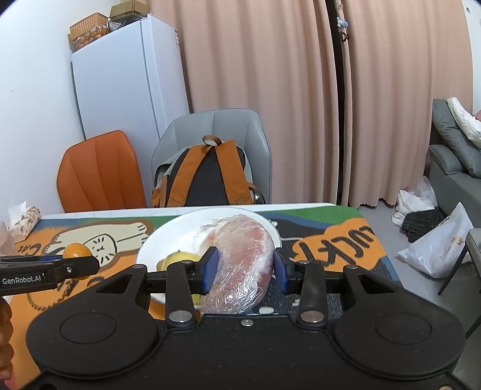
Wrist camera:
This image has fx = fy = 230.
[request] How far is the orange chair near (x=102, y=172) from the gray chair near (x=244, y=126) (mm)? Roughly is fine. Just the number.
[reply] 755
